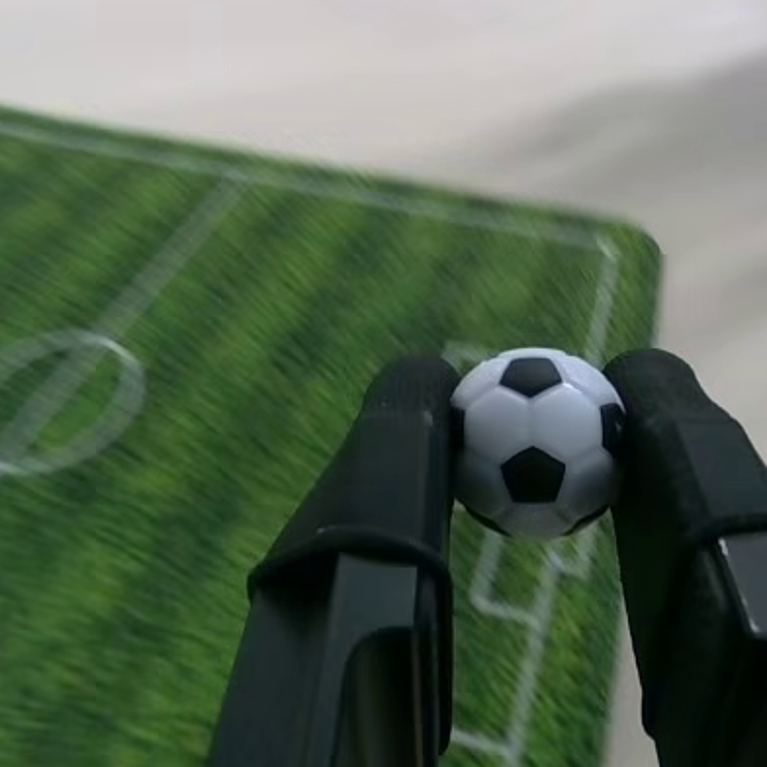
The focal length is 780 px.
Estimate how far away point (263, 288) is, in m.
0.174
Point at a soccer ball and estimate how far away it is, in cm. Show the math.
Pixel: (539, 415)
Endpoints: (538, 349), (538, 537)
Size in pixels = 537 - 349 = 188 px
Physical size ≈ 2.2 cm
Distance from the camera = focal length · physical size / size in pixels = 780 · 2.2 / 188 = 9.1 cm
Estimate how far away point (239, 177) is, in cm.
20.8
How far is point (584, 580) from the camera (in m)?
0.125
